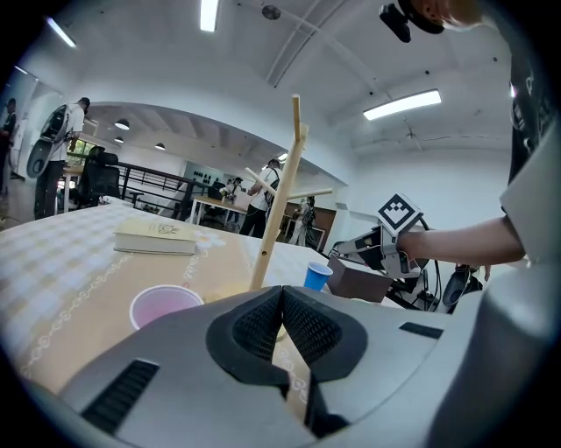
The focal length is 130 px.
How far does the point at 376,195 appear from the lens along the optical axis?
3151 millimetres

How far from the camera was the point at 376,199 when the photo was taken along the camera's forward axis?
313.3 cm

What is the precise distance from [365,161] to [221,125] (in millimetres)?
4181

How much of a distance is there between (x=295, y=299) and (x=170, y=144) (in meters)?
5.79

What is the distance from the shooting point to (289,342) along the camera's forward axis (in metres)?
0.17

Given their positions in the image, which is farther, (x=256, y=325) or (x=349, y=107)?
(x=349, y=107)

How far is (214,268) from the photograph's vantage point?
0.33 m

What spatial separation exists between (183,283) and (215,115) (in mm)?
3190

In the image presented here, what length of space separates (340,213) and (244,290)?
4.33 meters

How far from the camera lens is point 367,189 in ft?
11.19

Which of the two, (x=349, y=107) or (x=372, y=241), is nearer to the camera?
(x=372, y=241)

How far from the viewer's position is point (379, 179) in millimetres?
3109

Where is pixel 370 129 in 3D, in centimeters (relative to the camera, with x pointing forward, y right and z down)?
(261.6, 233.2, -239.3)

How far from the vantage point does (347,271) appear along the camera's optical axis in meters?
0.36

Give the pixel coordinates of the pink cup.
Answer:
[165, 305]

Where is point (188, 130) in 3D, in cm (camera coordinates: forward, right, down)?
(357.1, -317.1, -318.9)

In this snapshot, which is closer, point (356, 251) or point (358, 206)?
point (356, 251)

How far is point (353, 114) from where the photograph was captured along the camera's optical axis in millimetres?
2408
